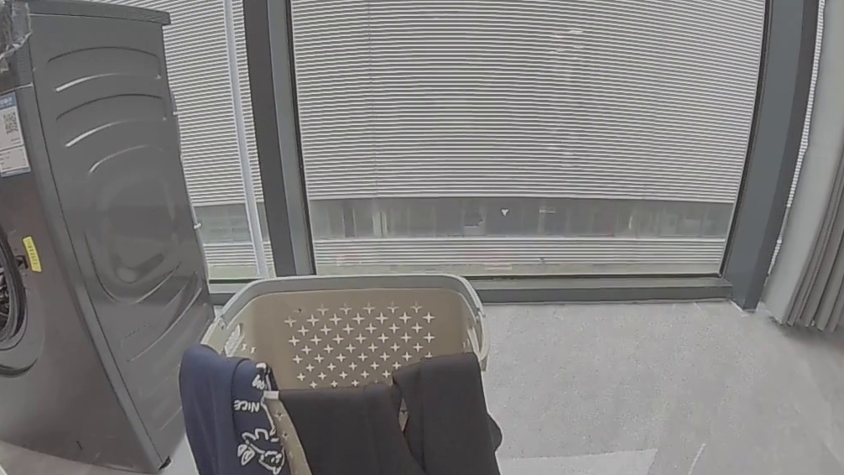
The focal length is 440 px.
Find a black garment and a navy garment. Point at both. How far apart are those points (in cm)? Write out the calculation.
Black garment: pixel (450, 433), depth: about 49.5 cm
Navy garment: pixel (232, 437), depth: about 47.7 cm
Difference across the image: about 25.7 cm
Depth difference = 49.5 - 47.7 = 1.8 cm
Distance = sqrt(difference across the image^2 + depth difference^2) = sqrt(25.7^2 + 1.8^2) = 25.8 cm
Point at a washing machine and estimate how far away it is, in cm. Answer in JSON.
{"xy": [30, 241], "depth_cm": 49.9}
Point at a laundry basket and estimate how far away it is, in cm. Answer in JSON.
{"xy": [350, 330], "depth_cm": 75.3}
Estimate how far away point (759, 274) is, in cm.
121.4
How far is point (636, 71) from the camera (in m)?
1.115
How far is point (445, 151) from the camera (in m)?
1.234
